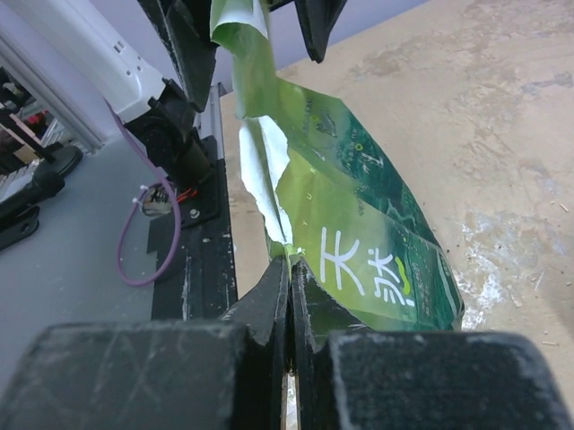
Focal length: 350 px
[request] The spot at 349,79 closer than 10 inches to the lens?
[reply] no
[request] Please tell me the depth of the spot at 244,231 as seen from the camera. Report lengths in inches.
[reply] approximately 18.1 inches
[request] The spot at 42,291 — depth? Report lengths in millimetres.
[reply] approximately 521 millimetres
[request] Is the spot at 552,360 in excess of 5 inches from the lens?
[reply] yes
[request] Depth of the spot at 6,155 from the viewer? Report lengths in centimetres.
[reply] approximately 141.9 centimetres
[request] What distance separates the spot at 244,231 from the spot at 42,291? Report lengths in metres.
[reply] approximately 0.330 metres
